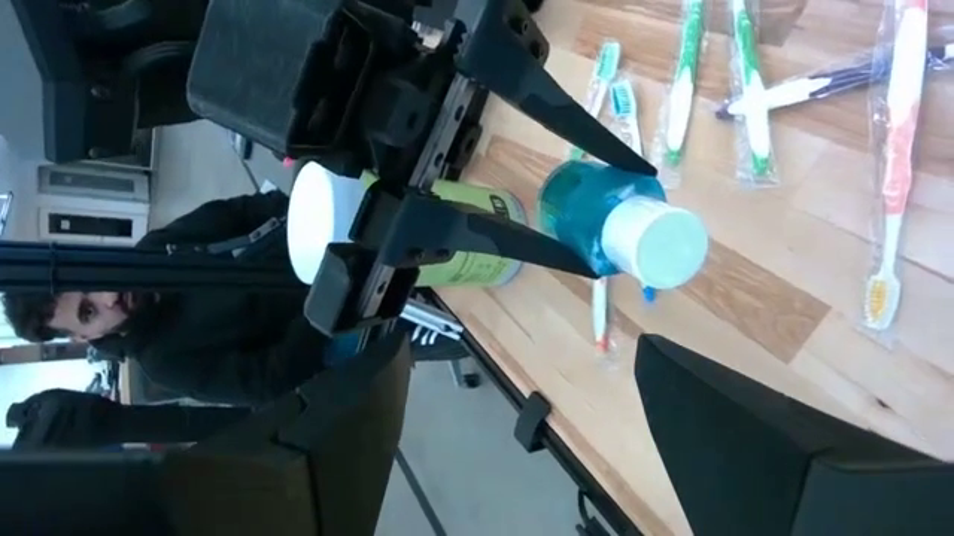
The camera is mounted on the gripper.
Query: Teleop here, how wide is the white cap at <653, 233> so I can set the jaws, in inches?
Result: 1.2 in
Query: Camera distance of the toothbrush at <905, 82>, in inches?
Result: 10.2 in
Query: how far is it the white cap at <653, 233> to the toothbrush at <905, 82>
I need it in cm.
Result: 24.5 cm
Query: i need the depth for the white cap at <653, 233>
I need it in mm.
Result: 127 mm
